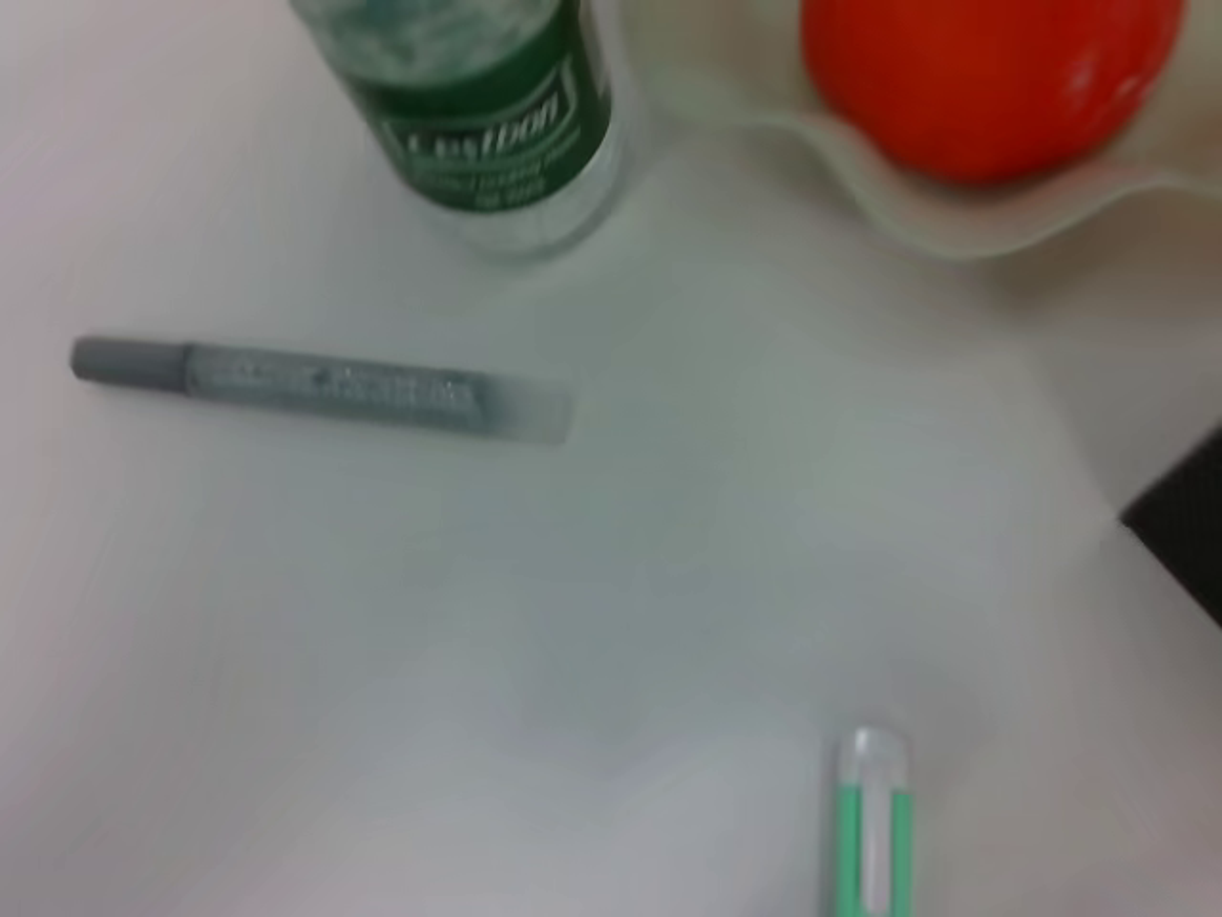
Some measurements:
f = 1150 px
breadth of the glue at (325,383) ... 1.5 cm
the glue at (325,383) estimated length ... 13.2 cm
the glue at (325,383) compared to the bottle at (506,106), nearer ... the bottle
